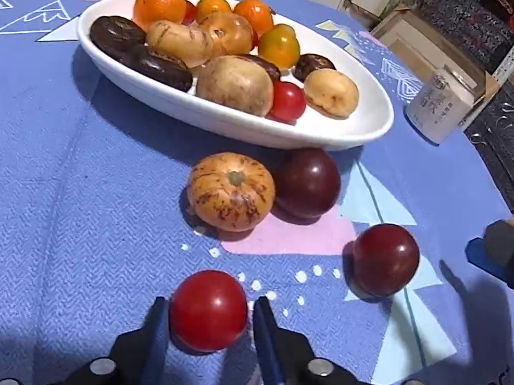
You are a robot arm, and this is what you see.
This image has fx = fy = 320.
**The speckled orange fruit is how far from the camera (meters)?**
0.138 meters

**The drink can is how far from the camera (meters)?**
0.275 meters

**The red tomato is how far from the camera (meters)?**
0.108 meters

